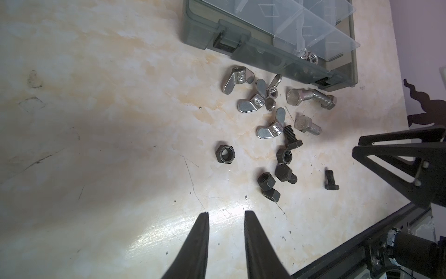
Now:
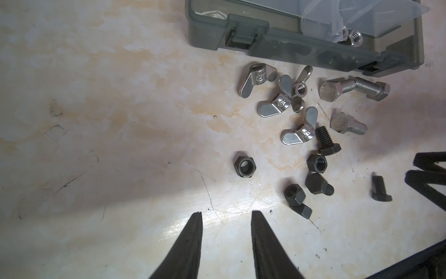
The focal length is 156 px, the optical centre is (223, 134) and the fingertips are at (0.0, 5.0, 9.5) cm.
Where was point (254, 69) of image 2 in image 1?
[236, 70]
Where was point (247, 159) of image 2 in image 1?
[227, 147]
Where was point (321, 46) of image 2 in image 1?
[289, 58]
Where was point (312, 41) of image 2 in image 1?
[283, 53]
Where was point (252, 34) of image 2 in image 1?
[237, 39]
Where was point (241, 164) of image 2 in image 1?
[222, 151]
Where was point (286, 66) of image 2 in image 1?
[261, 72]
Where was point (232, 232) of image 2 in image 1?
[211, 215]
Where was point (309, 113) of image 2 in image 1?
[279, 113]
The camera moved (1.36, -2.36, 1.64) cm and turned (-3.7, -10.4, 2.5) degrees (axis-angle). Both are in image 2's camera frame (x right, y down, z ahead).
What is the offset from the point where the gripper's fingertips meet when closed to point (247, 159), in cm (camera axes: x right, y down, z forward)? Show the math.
Same point in image 1: (227, 147)
Lens distortion: small
Without the rotation = (227, 147) rotated by (3.7, 10.4, -2.5) degrees = (256, 136)
Disparity in y = 136 − 159 = -23 px
Pixels from centre = 136 − 134 = 2 px
Depth = (focal length × move down − pixels from centre × move ahead) / disparity = (156 × (-2.36) − 2 × 1.64) / (-23) = (-368.16 − 3.28) / (-23) = -371.44 / (-23) = 16.1 cm
Right of the camera ≈ 2.5 cm
Down from the camera ≈ 2.4 cm
Offset = (right, down, depth) − fingertips = (2.5, 2.4, 16.1) − (0.0, 5.0, 9.5) = (2.5, -2.6, 6.6) cm
Would closing now pinch that exact spot? no
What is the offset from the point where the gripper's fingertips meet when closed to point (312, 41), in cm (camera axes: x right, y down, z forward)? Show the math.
Same point in image 1: (283, 53)
Lens distortion: small
Without the rotation = (283, 53) rotated by (3.7, 10.4, -2.5) degrees = (317, 28)
Disparity in y = 28 − 41 = -13 px
Pixels from centre = 28 − 134 = -106 px
Depth = (focal length × move down − pixels from centre × move ahead) / disparity = (156 × (-2.36) − (-106) × 1.64) / (-13) = (-368.16 − (-173.84)) / (-13) = -194.32 / (-13) = 14.9 cm
Right of the camera ≈ 8.5 cm
Down from the camera ≈ -8.4 cm
Offset = (right, down, depth) − fingertips = (8.5, -8.4, 14.9) − (0.0, 5.0, 9.5) = (8.5, -13.4, 5.4) cm
Would closing now pinch that exact spot? no
